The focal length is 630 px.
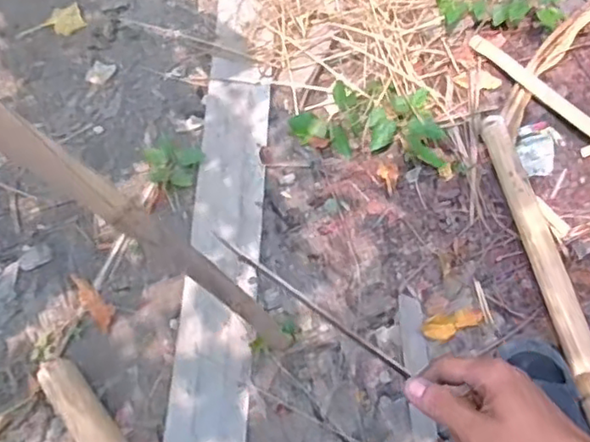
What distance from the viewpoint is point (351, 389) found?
908 mm

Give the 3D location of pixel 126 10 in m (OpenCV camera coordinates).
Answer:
(-0.304, -0.400, 1.244)

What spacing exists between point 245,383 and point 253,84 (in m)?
0.52

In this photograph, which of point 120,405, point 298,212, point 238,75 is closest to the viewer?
point 120,405

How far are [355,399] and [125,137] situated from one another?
598 mm

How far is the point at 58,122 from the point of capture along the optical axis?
3.830 feet

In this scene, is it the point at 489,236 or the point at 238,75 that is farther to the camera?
the point at 238,75

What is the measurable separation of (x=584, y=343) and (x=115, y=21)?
3.255 ft

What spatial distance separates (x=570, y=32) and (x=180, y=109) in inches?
28.32

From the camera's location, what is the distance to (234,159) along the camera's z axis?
109.3 centimetres

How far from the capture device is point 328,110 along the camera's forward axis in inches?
44.16

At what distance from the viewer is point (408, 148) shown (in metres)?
1.05

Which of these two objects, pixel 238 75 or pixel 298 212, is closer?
pixel 298 212

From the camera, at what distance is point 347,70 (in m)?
1.15

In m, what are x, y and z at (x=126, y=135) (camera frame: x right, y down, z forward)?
(-0.278, -0.153, 1.159)

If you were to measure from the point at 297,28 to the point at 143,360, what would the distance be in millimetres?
622

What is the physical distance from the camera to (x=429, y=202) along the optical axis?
1008 millimetres

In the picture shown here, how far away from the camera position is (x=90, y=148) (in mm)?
1145

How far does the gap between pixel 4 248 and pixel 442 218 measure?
26.74 inches

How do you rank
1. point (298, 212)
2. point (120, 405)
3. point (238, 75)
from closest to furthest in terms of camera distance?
point (120, 405) → point (298, 212) → point (238, 75)

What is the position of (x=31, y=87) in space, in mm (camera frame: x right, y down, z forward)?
(-448, -241, 1213)

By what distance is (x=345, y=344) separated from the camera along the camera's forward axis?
0.94 m
